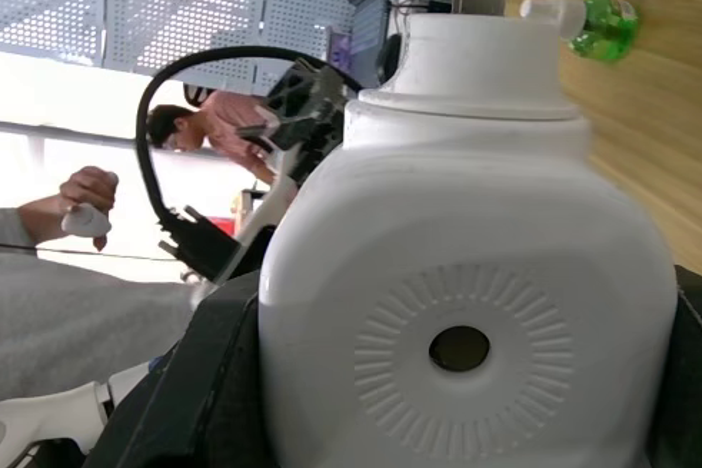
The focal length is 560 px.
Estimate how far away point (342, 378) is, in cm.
7.5
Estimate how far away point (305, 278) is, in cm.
7.0
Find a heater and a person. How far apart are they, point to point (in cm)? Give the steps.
Heater: pixel (459, 348), depth ≈ 7.8 cm
Person: pixel (27, 291), depth ≈ 78.9 cm
Gap across the image ≈ 54.6 cm
Depth gap = 78.9 − 7.8 = 71.1 cm
Total distance = √(gap across the image² + depth gap²) = √(54.6² + 71.1²) = 89.6 cm
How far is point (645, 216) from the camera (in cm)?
7.4
